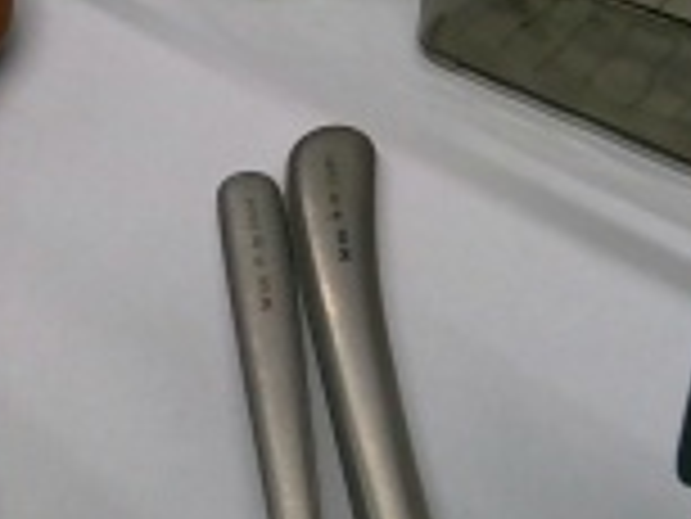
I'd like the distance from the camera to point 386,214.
About 20 cm from the camera.
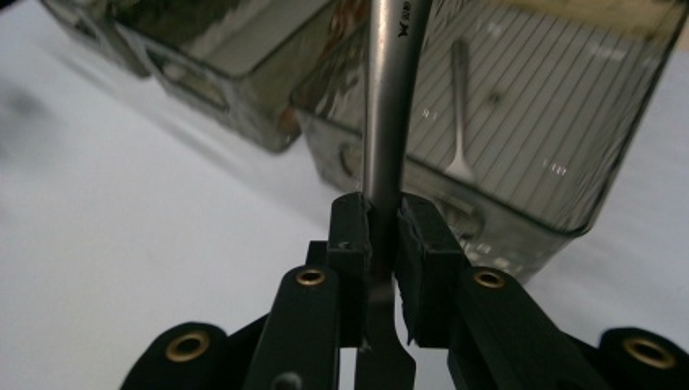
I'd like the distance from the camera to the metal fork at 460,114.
About 26 cm from the camera.
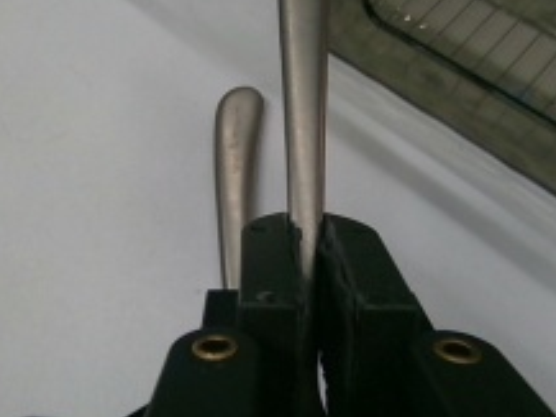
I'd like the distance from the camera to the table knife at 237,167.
About 20 cm from the camera.
